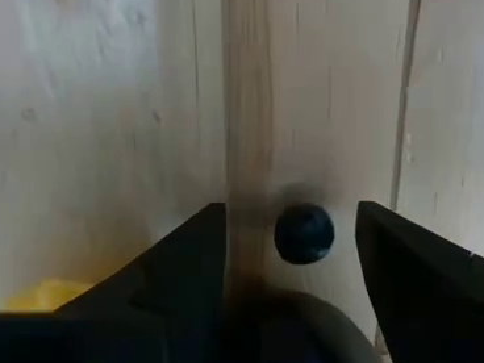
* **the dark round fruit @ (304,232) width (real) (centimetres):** 1.5
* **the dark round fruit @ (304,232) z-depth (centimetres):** 10.8
